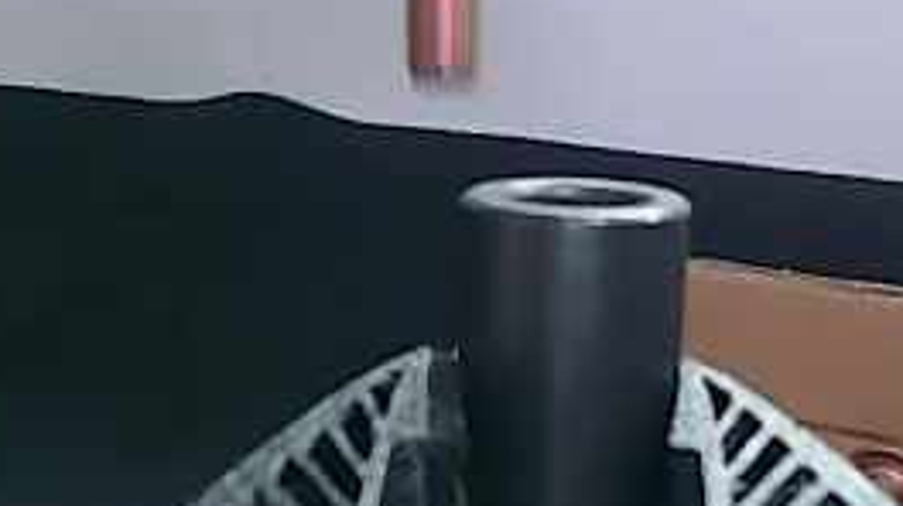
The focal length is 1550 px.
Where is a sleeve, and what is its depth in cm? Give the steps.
Pixel: (572, 377)
Edges: (465, 406), (673, 421)
Span in the image = √((673 - 465)² + (421 - 406)²) = 209 px
Actual span ≈ 1.7 cm
Distance from the camera = focal length × actual span / span in the image = 1550 × 1.7 / 209 = 12.6 cm
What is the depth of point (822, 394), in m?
0.37
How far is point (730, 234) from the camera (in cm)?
45.9
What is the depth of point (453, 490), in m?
0.12
